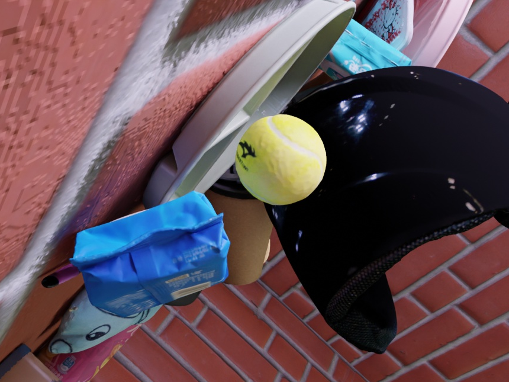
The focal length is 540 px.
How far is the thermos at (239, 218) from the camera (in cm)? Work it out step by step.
Opposite edges: (229, 167), (255, 281)
True span parallel to the image plane ≈ 12.7 cm
Apparent span = √((255 − 229)² + (281 − 167)²) = 117 px
Distance from the camera = focal length × true span ÷ apparent span = 540 × 12.7 ÷ 117 = 58.6 cm
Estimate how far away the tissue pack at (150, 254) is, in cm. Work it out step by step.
Opposite edges: (83, 280), (225, 231)
True span parallel to the image plane ≈ 10.3 cm
Apparent span = √((225 − 83)² + (280 − 231)²) = 150 px
Distance from the camera = focal length × true span ÷ apparent span = 540 × 10.3 ÷ 150 = 37.1 cm
